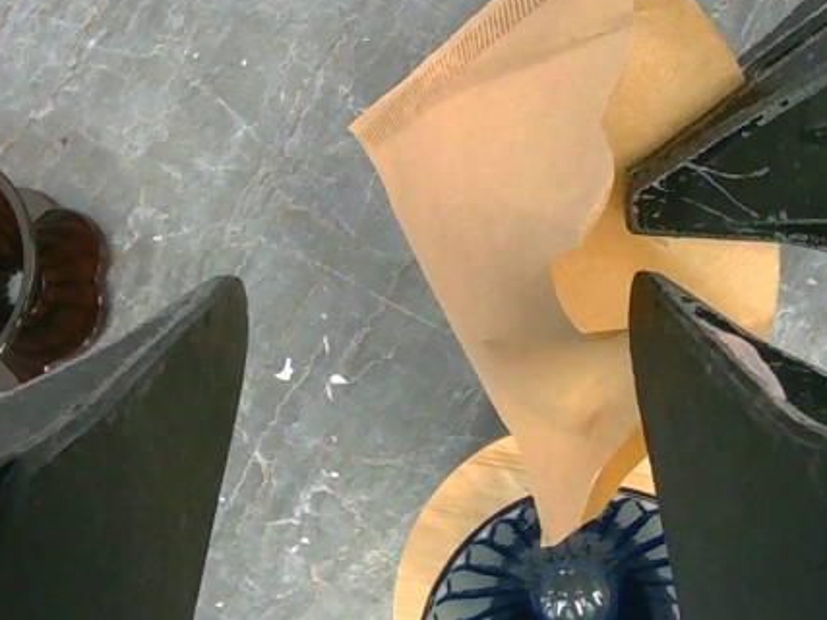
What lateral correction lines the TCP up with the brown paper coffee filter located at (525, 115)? Something like 17 mm right.
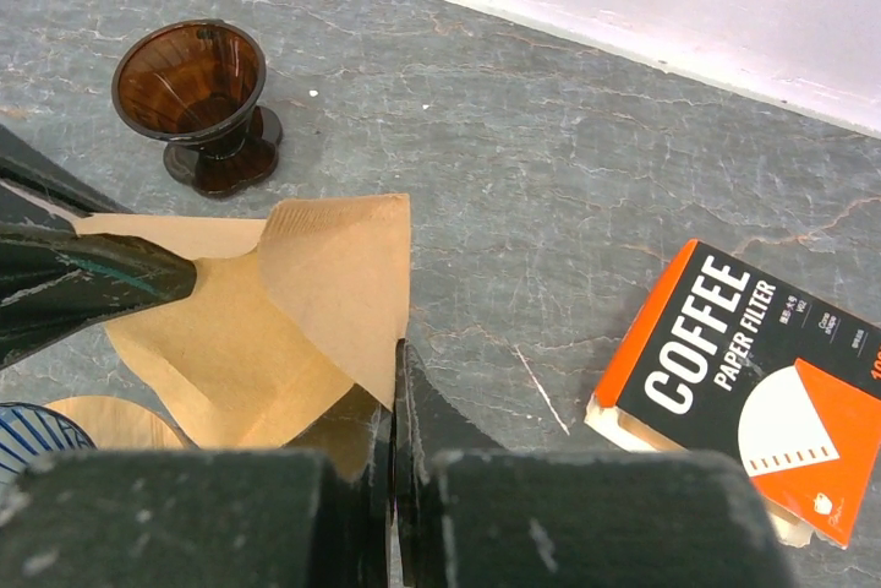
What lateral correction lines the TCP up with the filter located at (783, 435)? Something like 214 mm right.
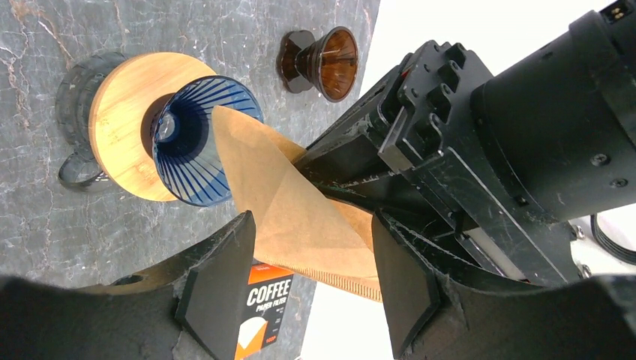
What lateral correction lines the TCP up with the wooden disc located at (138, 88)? Something like 125 mm left.
